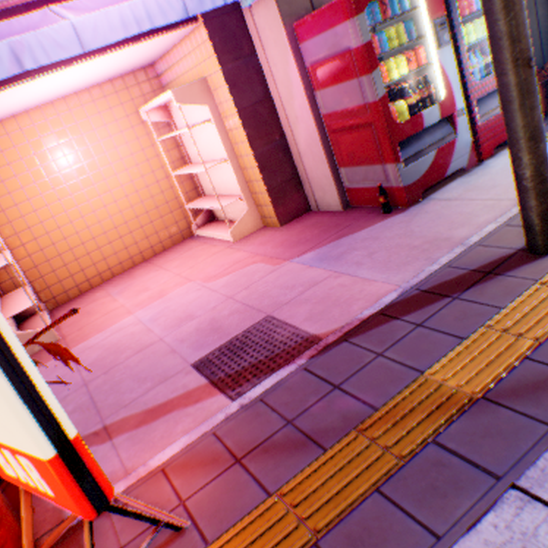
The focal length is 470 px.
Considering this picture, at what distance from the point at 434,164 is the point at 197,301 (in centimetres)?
283

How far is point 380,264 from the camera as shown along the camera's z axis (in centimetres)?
400

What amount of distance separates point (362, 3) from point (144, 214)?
13.5ft

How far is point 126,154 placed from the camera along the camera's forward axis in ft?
21.8

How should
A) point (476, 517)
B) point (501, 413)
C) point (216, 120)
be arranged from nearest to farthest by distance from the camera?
point (476, 517), point (501, 413), point (216, 120)

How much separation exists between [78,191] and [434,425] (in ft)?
18.8

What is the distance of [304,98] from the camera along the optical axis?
17.1ft

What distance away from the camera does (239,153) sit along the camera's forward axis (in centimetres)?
589

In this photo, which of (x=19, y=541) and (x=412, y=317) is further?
(x=412, y=317)

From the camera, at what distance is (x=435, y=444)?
213cm

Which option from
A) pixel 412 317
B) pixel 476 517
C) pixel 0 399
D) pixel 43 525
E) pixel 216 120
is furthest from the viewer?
pixel 216 120

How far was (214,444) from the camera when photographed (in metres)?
2.63

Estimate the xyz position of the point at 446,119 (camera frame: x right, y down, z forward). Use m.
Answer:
(1.80, -1.63, 5.09)

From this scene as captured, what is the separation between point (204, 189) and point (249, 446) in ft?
17.3

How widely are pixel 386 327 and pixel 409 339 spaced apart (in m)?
0.23

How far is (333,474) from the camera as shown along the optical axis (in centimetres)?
216

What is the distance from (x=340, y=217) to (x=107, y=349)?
2.94 metres

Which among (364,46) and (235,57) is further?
(235,57)

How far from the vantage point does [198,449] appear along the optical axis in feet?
8.68

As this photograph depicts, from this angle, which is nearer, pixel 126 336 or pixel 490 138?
pixel 126 336

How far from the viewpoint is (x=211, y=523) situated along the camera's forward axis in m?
2.14

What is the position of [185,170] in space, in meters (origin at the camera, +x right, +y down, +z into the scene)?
(-1.27, -1.46, 6.54)

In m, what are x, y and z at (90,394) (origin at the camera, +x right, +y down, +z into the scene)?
(-1.50, 0.98, 3.70)
